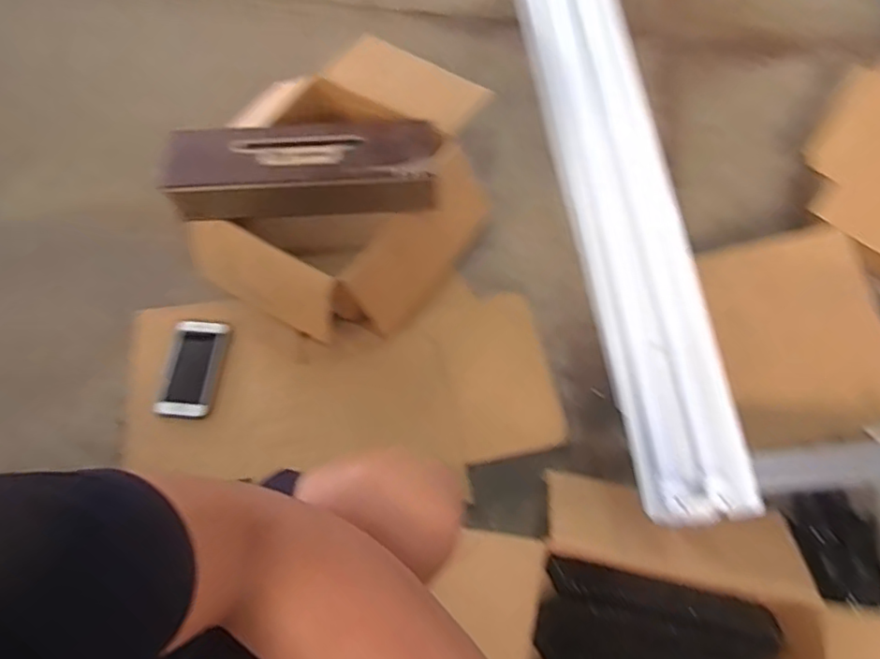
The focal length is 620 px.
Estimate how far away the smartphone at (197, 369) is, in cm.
96.1
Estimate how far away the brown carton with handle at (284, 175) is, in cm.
89.1
